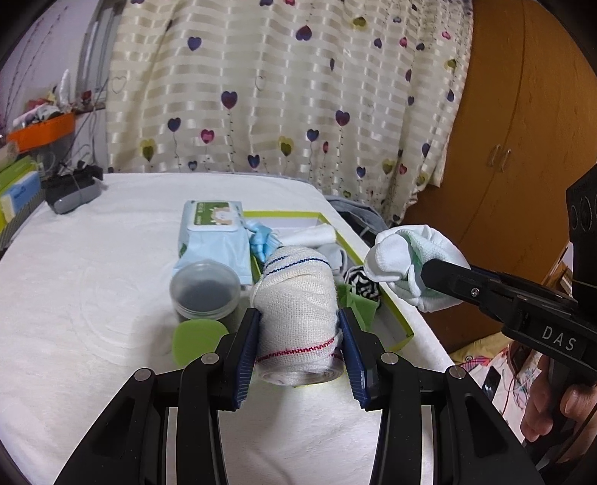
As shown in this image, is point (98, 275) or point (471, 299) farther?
point (98, 275)

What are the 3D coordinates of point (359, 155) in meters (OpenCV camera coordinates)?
(0.247, -0.354, 0.874)

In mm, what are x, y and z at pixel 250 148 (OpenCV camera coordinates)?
(-152, -302, 695)

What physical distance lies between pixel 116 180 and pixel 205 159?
0.33 m

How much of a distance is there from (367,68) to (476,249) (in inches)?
32.11

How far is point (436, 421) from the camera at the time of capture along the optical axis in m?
0.05

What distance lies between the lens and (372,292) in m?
0.28

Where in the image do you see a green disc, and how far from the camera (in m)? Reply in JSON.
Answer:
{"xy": [196, 341], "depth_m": 0.154}

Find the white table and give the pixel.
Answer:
(90, 299)

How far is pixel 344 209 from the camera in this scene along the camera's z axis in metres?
0.81

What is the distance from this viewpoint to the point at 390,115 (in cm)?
78.9

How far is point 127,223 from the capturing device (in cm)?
33.0

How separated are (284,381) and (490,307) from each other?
11.2 cm

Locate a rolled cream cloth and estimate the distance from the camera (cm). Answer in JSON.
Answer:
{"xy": [298, 295], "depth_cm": 10.6}

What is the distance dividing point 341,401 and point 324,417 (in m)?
0.03

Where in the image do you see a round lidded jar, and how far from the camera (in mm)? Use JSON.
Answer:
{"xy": [204, 291], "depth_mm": 199}

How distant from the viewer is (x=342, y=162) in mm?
918

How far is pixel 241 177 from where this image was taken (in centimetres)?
57.8

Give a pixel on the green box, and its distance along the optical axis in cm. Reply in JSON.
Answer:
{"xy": [397, 318], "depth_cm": 26.1}

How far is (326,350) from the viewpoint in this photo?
9.2 centimetres

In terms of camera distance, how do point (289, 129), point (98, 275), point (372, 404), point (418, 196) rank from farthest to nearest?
point (418, 196), point (289, 129), point (98, 275), point (372, 404)

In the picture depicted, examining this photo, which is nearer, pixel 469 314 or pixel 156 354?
pixel 156 354
